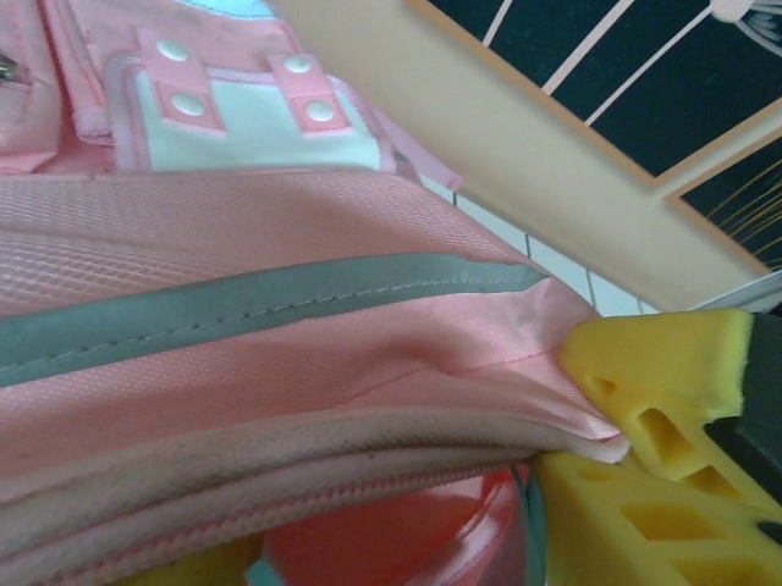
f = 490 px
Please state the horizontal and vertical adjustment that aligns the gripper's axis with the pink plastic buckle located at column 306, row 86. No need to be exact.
Left 4 cm and up 6 cm
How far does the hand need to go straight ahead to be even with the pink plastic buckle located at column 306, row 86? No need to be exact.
17 cm
